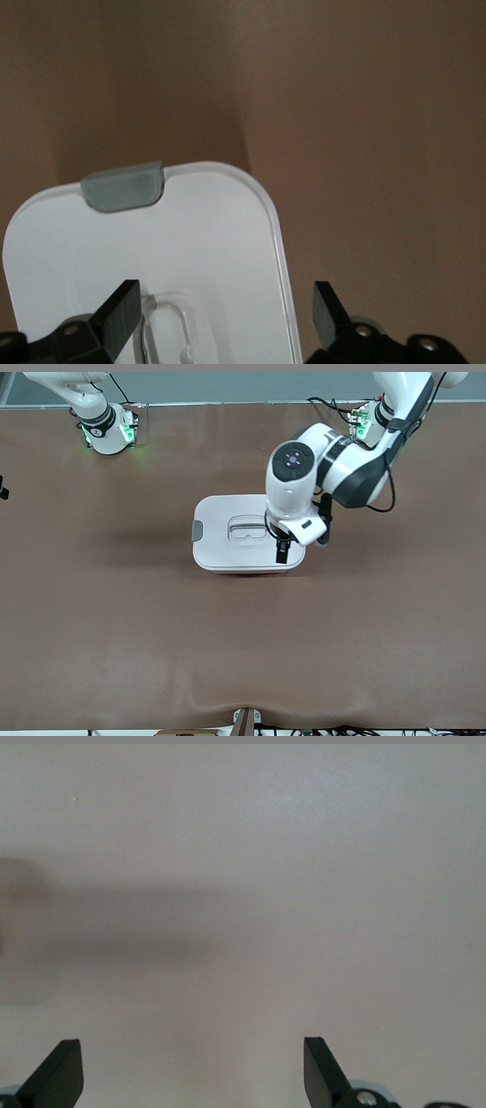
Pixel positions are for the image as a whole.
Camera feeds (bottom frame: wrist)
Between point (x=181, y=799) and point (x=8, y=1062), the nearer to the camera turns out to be point (x=181, y=799).
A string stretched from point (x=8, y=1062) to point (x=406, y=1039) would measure seventy-one centimetres.
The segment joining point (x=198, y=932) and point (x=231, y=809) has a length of twenty centimetres.
